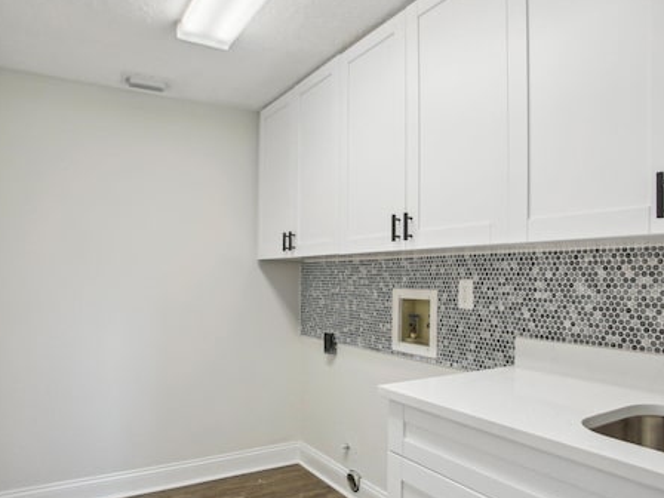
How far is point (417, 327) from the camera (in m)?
2.428
